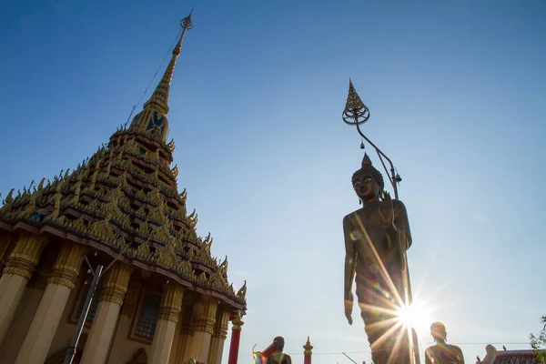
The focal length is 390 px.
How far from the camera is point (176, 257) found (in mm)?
17219

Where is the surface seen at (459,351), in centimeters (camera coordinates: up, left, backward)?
(-216, -237, -495)

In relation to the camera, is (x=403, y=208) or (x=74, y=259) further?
(x=74, y=259)

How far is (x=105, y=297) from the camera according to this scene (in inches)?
597

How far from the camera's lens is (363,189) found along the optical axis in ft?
21.7

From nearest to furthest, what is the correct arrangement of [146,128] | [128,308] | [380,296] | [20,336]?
[380,296], [20,336], [128,308], [146,128]

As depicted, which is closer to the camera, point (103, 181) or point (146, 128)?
point (103, 181)

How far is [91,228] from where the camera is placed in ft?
50.3

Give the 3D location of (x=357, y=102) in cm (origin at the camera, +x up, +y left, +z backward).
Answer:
(135, -143, -661)

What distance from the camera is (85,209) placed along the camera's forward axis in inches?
658

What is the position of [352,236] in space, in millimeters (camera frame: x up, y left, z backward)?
(-875, -1286, -6293)

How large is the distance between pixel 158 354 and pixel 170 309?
1.81 metres

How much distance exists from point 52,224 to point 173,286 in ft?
18.0

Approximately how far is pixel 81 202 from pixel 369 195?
15580 mm

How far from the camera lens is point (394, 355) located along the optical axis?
474 centimetres

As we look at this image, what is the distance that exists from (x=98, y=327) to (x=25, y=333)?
103 inches

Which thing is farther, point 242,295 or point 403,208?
point 242,295

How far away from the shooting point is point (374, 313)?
5281mm

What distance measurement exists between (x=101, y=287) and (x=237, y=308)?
638cm

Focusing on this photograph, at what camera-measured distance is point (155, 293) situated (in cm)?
1822

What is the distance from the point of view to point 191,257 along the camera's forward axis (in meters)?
19.1

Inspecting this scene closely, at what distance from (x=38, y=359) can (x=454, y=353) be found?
42.0 feet

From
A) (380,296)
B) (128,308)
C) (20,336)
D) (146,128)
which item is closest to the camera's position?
(380,296)
